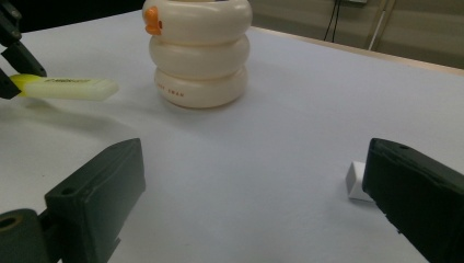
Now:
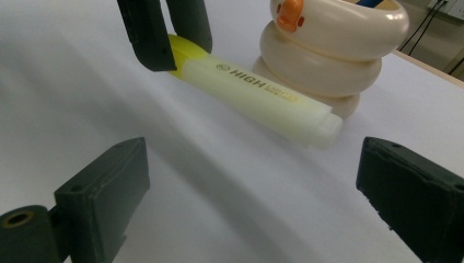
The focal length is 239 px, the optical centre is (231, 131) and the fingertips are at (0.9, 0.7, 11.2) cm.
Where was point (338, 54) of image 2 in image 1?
[201, 42]
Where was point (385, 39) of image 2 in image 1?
[236, 22]
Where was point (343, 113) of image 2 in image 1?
[233, 90]
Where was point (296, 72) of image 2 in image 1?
[178, 66]
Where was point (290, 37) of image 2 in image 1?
[163, 40]
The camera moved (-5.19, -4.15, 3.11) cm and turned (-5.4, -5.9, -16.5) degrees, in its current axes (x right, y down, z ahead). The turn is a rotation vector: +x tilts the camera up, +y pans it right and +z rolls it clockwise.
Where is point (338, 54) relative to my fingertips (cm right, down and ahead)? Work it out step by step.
In image 1: (201, 42)
Lens distortion: small
With the camera's turn undone = (201, 42) rotated by (5.4, 5.9, 16.5) degrees = (256, 14)
Disparity in x = 256 - 338 = -82 px
Pixels from centre = 256 - 231 = 25 px
Depth = (focal length * move right - pixels from centre * move ahead) / disparity = (239 * (-5.19) - 25 * 3.11) / (-82) = (-1240.41 - 77.75) / (-82) = -1318.16 / (-82) = 16.1 cm
Right of the camera = (x - centre x) * depth / focal length = (338 - 231) * 16.1 / 239 = 7.2 cm
Down from the camera = (y - centre y) * depth / focal length = (54 - 131) * 16.1 / 239 = -5.2 cm
Offset = (right, down, depth) - fingertips = (7.2, -5.2, 16.1) - (0.9, 0.7, 11.2) = (6.3, -5.9, 4.9) cm
Between the fingers? no
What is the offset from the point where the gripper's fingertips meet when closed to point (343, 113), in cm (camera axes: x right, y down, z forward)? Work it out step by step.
In image 1: (233, 90)
Lens distortion: small
With the camera's turn undone = (233, 90) rotated by (5.4, 5.9, 16.5) degrees = (273, 72)
Disparity in x = 273 - 343 = -70 px
Pixels from centre = 273 - 231 = 42 px
Depth = (focal length * move right - pixels from centre * move ahead) / disparity = (239 * (-5.19) - 42 * 3.11) / (-70) = (-1240.41 - 130.62) / (-70) = -1371.03 / (-70) = 19.6 cm
Right of the camera = (x - centre x) * depth / focal length = (343 - 231) * 19.6 / 239 = 9.2 cm
Down from the camera = (y - centre y) * depth / focal length = (113 - 131) * 19.6 / 239 = -1.5 cm
Offset = (right, down, depth) - fingertips = (9.2, -1.5, 19.6) - (0.9, 0.7, 11.2) = (8.3, -2.2, 8.4) cm
Between the fingers? no
